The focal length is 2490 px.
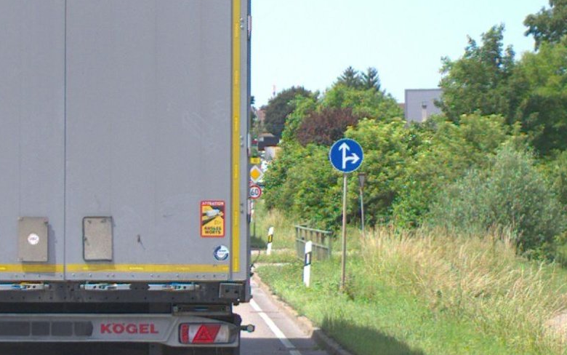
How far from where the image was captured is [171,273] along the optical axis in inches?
651

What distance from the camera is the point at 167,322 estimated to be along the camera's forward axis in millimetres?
20294

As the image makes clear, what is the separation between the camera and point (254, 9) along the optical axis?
16.7 m

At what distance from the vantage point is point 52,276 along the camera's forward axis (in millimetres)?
16508

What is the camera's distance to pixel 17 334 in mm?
16556

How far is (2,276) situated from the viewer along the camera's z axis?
649 inches

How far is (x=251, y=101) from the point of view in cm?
1630

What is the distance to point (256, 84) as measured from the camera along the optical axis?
16646 millimetres
